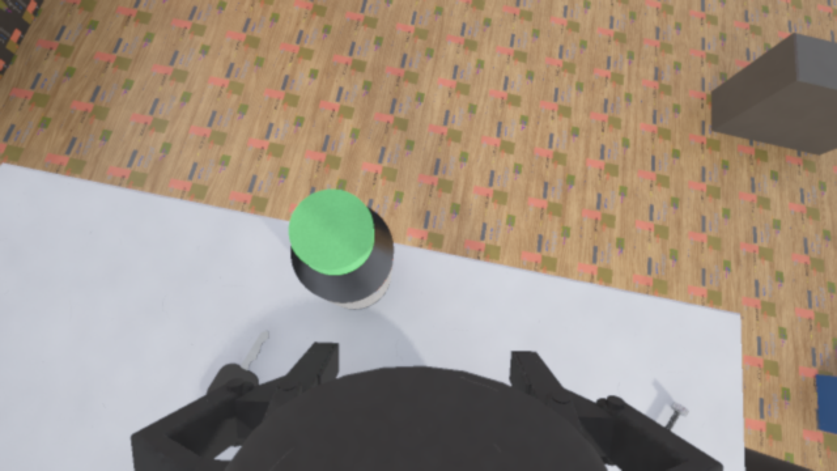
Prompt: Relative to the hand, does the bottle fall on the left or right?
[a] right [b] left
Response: [b]

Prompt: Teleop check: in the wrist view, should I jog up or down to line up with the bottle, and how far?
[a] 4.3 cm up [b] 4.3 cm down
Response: [a]

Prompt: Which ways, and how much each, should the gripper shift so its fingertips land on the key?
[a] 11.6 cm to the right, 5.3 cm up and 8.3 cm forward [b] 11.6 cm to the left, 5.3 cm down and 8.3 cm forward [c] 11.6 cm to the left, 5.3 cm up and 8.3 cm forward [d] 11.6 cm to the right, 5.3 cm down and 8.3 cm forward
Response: [b]

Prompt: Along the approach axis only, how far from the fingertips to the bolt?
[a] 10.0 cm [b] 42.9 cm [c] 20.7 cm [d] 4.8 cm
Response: [a]

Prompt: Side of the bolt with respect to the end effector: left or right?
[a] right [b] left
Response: [a]

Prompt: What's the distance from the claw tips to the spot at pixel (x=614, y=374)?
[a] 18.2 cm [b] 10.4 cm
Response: [a]

